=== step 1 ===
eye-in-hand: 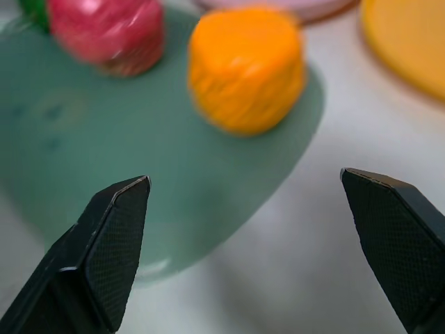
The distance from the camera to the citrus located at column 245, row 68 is 131 millimeters.
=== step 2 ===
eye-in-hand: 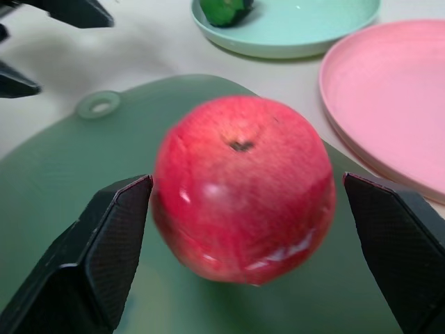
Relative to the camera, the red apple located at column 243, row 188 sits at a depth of 79 millimeters.
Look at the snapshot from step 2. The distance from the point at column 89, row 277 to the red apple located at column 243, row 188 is 44 millimeters.
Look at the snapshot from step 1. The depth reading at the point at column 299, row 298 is 122 millimeters.
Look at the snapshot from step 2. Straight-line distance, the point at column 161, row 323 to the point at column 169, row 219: 49 millimeters.
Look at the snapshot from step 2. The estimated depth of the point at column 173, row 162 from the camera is 92 millimeters.
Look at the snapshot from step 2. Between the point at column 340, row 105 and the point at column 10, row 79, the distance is 203 millimeters.
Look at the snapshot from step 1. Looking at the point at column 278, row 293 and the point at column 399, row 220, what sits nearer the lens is the point at column 399, row 220.
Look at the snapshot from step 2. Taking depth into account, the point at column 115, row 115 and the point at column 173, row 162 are 144 millimeters apart.
